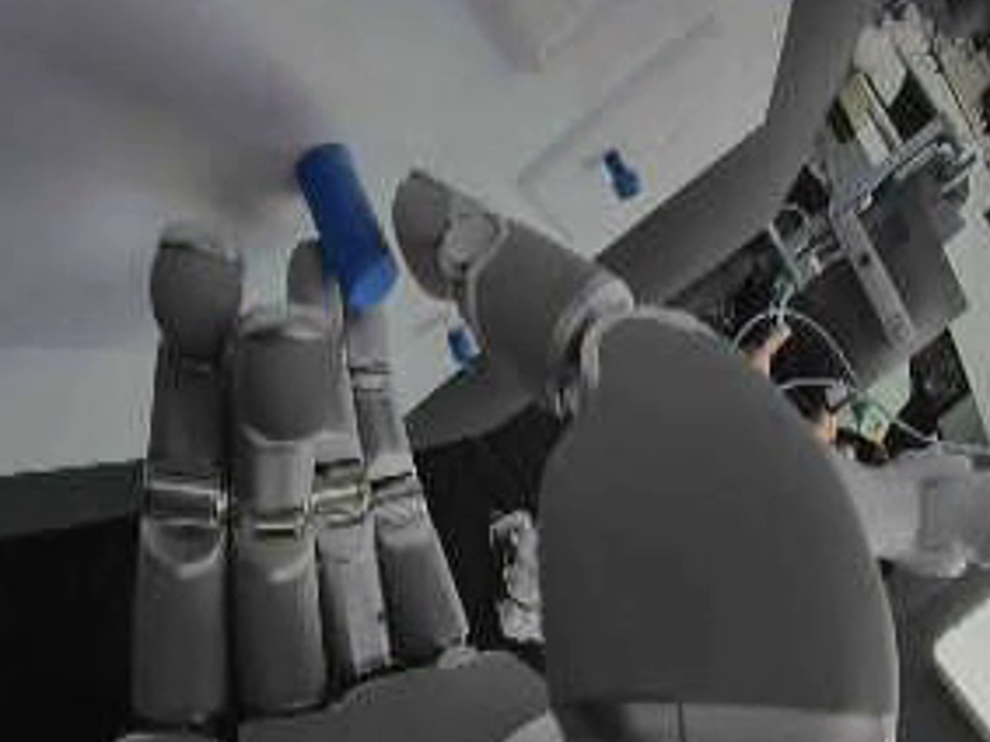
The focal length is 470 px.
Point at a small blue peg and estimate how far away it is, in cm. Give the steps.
Position in the image: (348, 225)
Opposite edges: (311, 147), (377, 306)
Apparent size = √((377 − 311)² + (306 − 147)²) = 172 px
True size ≈ 4.3 cm
Distance = focal length × true size ÷ apparent size = 470 × 4.3 ÷ 172 = 11.8 cm
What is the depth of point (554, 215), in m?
0.256
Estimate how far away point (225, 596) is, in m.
0.080
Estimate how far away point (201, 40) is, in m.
0.082
